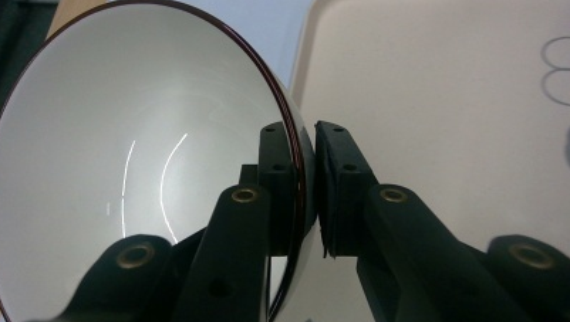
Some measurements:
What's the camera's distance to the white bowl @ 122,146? 16.3 cm
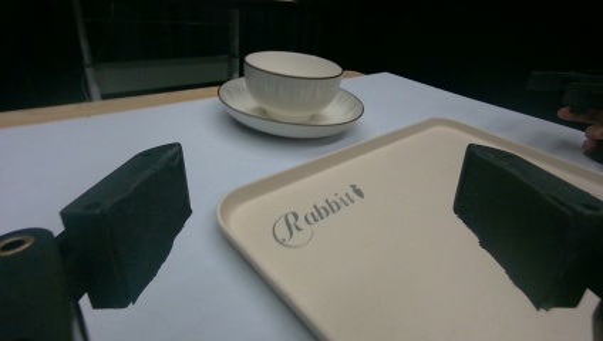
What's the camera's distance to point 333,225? 23.1 cm
